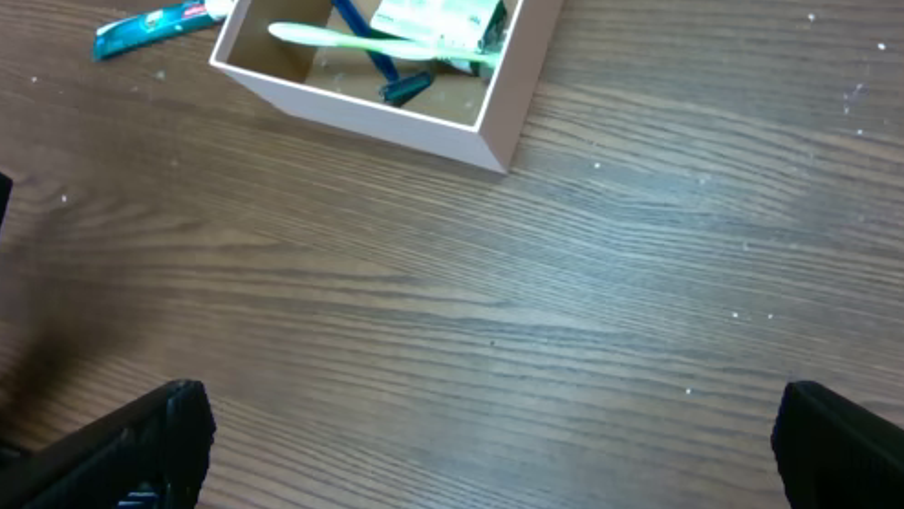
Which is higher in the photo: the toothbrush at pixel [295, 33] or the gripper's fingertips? the toothbrush at pixel [295, 33]
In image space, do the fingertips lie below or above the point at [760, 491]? above
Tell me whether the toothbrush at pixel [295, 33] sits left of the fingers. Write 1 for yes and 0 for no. 1
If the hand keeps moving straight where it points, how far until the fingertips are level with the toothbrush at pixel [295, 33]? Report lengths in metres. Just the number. 0.353
